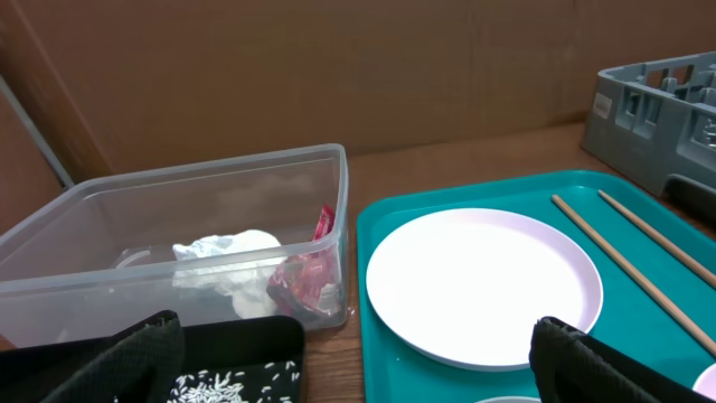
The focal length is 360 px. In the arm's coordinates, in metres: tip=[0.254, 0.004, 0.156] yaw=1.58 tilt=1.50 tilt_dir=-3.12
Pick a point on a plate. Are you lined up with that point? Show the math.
Plate: pixel (481, 281)
Where the gripper would land if lowered vertically: below the image
Gap right in the image ~ 0.089 m
Gap up in the image ~ 0.177 m
Image right, in the arm's axes = (cos(yaw), sin(yaw)) = (cos(1.58), sin(1.58)) = (-0.009, 1.000)
Image up, in the arm's axes = (-sin(yaw), cos(yaw)) = (-1.000, -0.009)
Move = gap right * image right + gap up * image up = 0.089 * (-0.009, 1.000) + 0.177 * (-1.000, -0.009) = (-0.178, 0.087) m
New position = tip + move = (0.254, 0.004) + (-0.178, 0.087) = (0.076, 0.091) m
Distance to move = sqrt((-0.178)**2 + 0.087**2) = 0.198 m
Lined up (within 0.02 m)? 0.198 >= 0.02, so no
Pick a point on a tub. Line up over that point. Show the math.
Tub: pixel (169, 213)
Where the gripper would land if lowered vertically: below the image
Gap right in the image ~ -0.245 m
Gap up in the image ~ 0.303 m
Image right, in the arm's axes = (cos(yaw), sin(yaw)) = (cos(1.58), sin(1.58)) = (-0.009, 1.000)
Image up, in the arm's axes = (-sin(yaw), cos(yaw)) = (-1.000, -0.009)
Move = gap right * image right + gap up * image up = -0.245 * (-0.009, 1.000) + 0.303 * (-1.000, -0.009) = (-0.301, -0.248) m
New position = tip + move = (0.254, 0.004) + (-0.301, -0.248) = (-0.047, -0.244) m
Distance to move = sqrt((-0.301)**2 + (-0.248)**2) = 0.390 m
Lined up before moving (within 0.02 m)? 0.390 >= 0.02, so no
